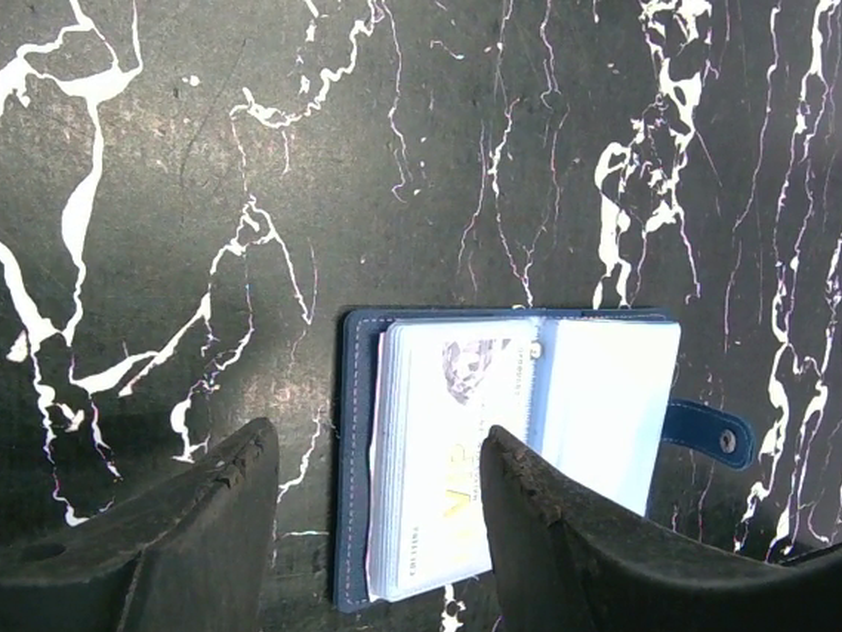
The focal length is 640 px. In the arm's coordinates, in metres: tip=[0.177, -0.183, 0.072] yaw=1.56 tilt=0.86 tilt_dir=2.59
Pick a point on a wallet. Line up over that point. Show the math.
Wallet: at (557, 373)
Going straight down, the gripper lands at: (282, 391)
Gap right in the picture ≈ 0.102 m
Gap up in the picture ≈ -0.002 m
Picture right, in the arm's axes = (cos(yaw), sin(yaw)) = (cos(1.56), sin(1.56)) = (0.011, 1.000)
Picture up, in the arm's axes = (-sin(yaw), cos(yaw)) = (-1.000, 0.011)
Move = gap right × picture right + gap up × picture up = 0.102 × (0.011, 1.000) + (-0.002) × (-1.000, 0.011) = (0.003, 0.102) m
New position = tip + move = (0.177, -0.183) + (0.003, 0.102) = (0.180, -0.081) m
Length of the move = √(0.003² + 0.102²) = 0.102 m
Lined up before moving (within 0.02 m)? 0.102 ≥ 0.02, so no
